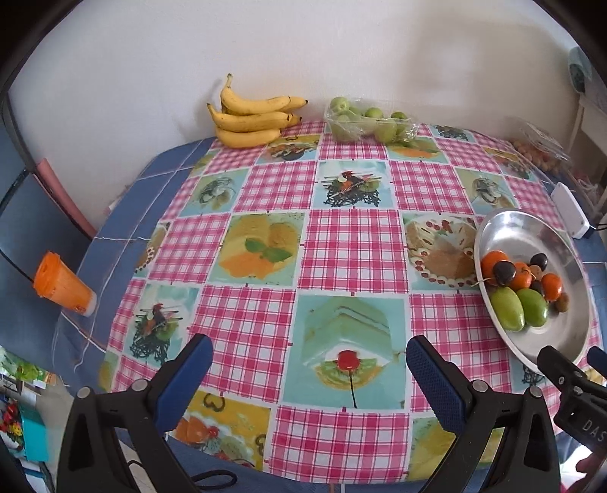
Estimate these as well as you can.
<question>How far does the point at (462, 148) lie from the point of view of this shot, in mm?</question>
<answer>Estimated at 372 mm.</answer>
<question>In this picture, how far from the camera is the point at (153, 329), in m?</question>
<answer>The camera is 0.255 m from the point at (153, 329).</answer>
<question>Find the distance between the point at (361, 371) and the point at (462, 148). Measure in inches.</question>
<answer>That's roughly 19.1 in.</answer>
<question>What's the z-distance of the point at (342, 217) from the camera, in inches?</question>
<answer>It's roughly 12.0 in from the lens.</answer>
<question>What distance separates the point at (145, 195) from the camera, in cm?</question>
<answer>Around 45.6 cm.</answer>
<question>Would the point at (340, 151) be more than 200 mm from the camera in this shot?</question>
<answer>yes</answer>
